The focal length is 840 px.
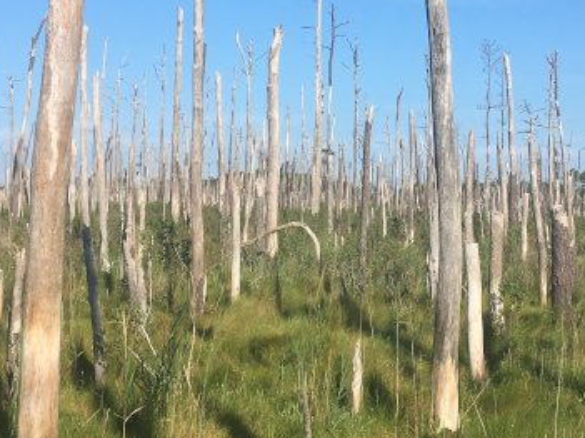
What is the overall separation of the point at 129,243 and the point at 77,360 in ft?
4.52

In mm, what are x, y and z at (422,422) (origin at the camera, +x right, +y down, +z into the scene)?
(766, 1198, 4903)

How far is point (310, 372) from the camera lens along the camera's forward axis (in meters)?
5.66

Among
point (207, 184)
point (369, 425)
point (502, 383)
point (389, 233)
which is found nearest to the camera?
point (369, 425)

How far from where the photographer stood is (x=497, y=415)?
5.07 meters

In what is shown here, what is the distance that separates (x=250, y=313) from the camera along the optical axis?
7.84 meters

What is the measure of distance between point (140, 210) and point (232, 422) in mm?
15822

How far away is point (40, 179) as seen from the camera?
3.78 m

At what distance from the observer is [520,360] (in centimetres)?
672

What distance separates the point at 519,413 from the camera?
5.17 m

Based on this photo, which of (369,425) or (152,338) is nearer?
(369,425)

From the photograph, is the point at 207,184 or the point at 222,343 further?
the point at 207,184

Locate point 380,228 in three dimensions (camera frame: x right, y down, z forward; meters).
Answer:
(2.51, 0.29, 23.77)

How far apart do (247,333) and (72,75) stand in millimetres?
3592

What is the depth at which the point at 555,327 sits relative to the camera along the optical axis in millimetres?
8115

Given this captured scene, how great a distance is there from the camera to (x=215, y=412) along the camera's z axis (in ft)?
16.8

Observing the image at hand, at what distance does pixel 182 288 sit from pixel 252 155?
1658 cm

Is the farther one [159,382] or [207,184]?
[207,184]

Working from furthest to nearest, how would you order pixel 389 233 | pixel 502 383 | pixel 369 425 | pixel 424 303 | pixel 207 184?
pixel 207 184 > pixel 389 233 > pixel 424 303 > pixel 502 383 > pixel 369 425

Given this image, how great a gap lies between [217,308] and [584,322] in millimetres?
3574

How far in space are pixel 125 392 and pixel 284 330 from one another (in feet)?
6.72

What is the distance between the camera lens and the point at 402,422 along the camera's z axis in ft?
16.3

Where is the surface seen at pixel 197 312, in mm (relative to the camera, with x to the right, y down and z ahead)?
(-862, 851, 7672)
